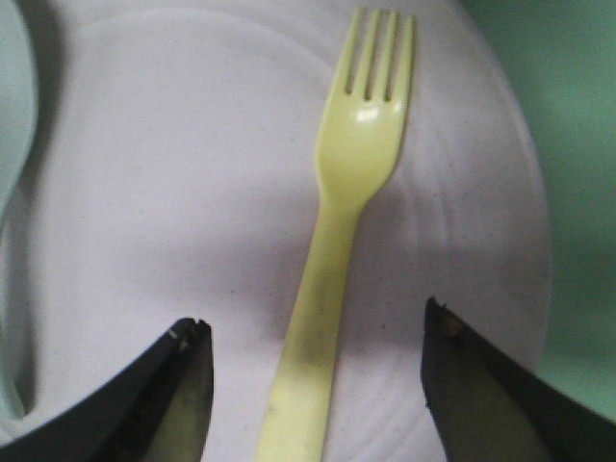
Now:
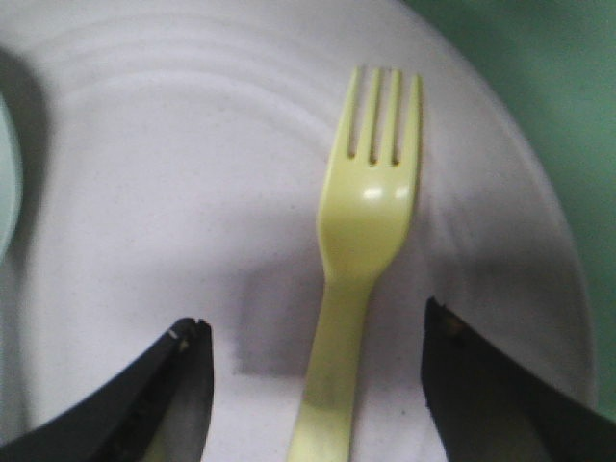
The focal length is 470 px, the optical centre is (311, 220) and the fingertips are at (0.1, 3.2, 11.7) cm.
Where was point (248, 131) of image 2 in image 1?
[254, 68]
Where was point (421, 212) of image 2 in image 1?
[408, 145]
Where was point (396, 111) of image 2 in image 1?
[391, 51]
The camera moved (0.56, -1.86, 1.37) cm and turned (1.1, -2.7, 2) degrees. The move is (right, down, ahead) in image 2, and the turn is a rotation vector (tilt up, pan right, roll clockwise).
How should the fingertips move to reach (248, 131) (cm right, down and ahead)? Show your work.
Match in image 1: (254, 68)
Lens distortion: small
Corrected for the turn = (254, 68) rotated by (-1.1, 2.7, -2) degrees = (272, 80)
Shift in y = 80 - 131 = -51 px
Pixels from centre = 80 - 220 = -140 px
Depth = (focal length · move down - pixels from centre · move ahead) / shift = (470 · (-1.86) - (-140) · 1.37) / (-51) = (-874.2 - (-191.8)) / (-51) = -682.4 / (-51) = 13.4 cm
Right of the camera = (x - centre x) · depth / focal length = (248 - 311) · 13.4 / 470 = -1.8 cm
Down from the camera = (y - centre y) · depth / focal length = (131 - 220) · 13.4 / 470 = -2.5 cm
From the fingertips = (right, down, depth) - fingertips = (-1.8, -2.5, 13.4) - (0.1, 3.2, 11.7) = (-1.9, -5.7, 1.7) cm
Between the fingers? no
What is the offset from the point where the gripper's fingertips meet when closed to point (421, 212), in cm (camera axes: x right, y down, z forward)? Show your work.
Match in image 1: (408, 145)
Lens distortion: small
Corrected for the turn = (408, 145) rotated by (-1.1, 2.7, -2) degrees = (428, 150)
Shift in y = 150 - 212 = -62 px
Pixels from centre = 150 - 220 = -70 px
Depth = (focal length · move down - pixels from centre · move ahead) / shift = (470 · (-1.86) - (-70) · 1.37) / (-62) = (-874.2 - (-95.9)) / (-62) = -778.3 / (-62) = 12.6 cm
Right of the camera = (x - centre x) · depth / focal length = (421 - 311) · 12.6 / 470 = 2.9 cm
Down from the camera = (y - centre y) · depth / focal length = (212 - 220) · 12.6 / 470 = -0.2 cm
From the fingertips = (right, down, depth) - fingertips = (2.9, -0.2, 12.6) - (0.1, 3.2, 11.7) = (2.8, -3.4, 0.9) cm
Between the fingers? no
